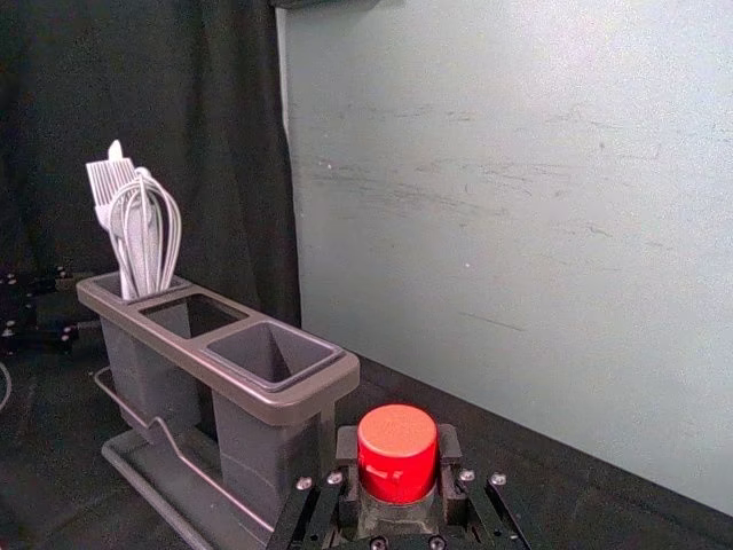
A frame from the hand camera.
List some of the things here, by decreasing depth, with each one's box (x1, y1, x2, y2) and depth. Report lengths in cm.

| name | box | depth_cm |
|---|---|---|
| white whisk | [109, 167, 182, 298] | 32.4 |
| gray utensil holder | [78, 274, 360, 541] | 20.9 |

